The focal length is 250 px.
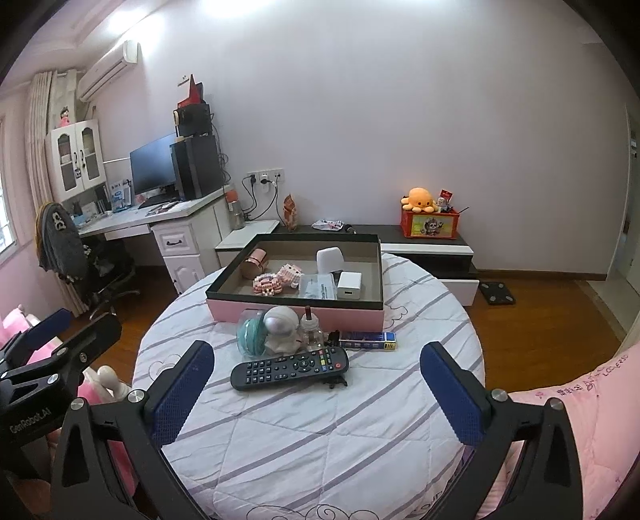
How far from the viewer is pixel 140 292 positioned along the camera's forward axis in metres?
1.743

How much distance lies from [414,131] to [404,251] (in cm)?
74.2

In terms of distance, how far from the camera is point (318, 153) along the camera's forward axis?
137.9 centimetres

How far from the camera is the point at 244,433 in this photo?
227 millimetres

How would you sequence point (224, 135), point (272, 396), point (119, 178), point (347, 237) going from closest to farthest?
point (272, 396)
point (347, 237)
point (224, 135)
point (119, 178)

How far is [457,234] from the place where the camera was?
4.396 ft

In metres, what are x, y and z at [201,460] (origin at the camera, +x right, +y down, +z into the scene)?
(-0.125, 0.204, 0.192)

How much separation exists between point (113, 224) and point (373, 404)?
6.038 feet

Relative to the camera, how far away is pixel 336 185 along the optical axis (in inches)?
57.84

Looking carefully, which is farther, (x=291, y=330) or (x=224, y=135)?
(x=224, y=135)

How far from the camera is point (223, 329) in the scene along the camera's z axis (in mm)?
381

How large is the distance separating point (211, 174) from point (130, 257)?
42.24 inches

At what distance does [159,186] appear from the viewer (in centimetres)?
146.0

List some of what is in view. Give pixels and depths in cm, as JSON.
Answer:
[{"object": "round quilted table", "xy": [320, 432], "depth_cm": 22.7}, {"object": "small bottle", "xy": [311, 328], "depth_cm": 31.6}, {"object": "low cabinet", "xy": [424, 244], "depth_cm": 127.1}, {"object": "orange plush toy", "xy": [418, 198], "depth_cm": 123.6}, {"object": "blue bar", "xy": [367, 341], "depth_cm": 32.5}, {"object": "teal case", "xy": [251, 338], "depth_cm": 31.8}]

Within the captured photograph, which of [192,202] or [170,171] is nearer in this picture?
[192,202]

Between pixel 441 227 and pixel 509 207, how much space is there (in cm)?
67.1

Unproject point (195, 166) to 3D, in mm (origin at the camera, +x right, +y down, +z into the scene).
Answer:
(-679, -608, 1183)

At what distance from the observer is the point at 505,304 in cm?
131.1
